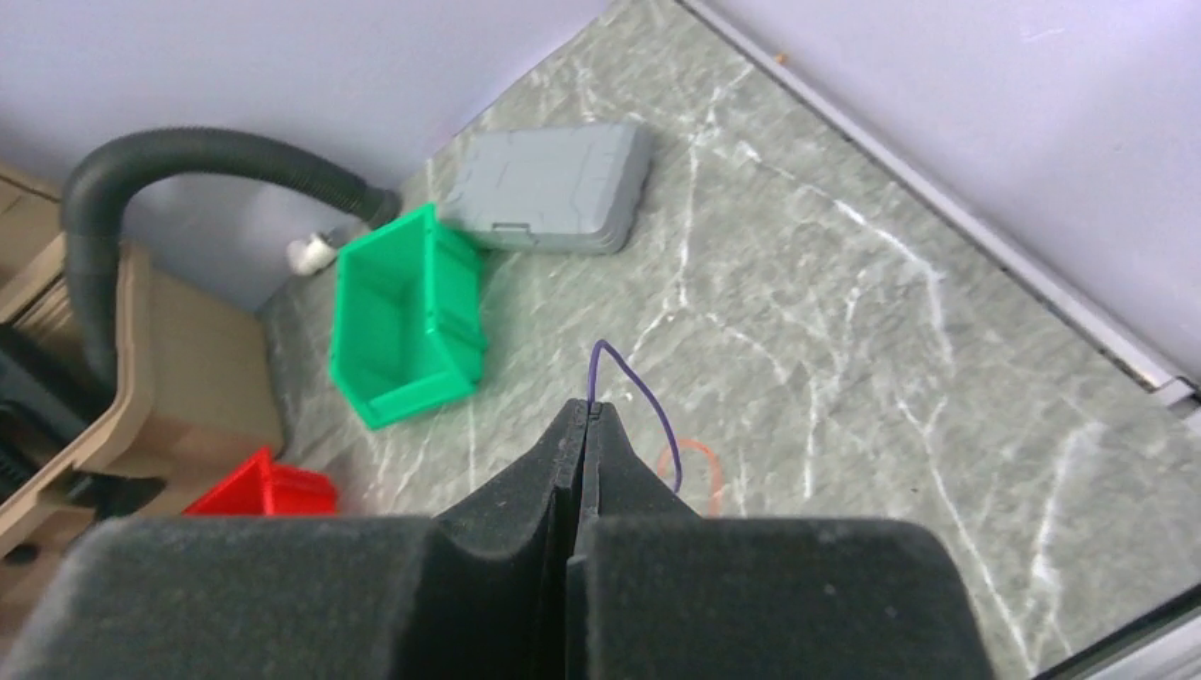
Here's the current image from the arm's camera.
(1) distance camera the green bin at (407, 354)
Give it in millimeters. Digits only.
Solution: 621
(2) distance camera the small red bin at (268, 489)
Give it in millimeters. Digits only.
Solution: 525
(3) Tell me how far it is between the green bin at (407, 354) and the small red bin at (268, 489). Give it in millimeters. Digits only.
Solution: 173
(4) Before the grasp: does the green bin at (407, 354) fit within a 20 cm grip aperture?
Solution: yes
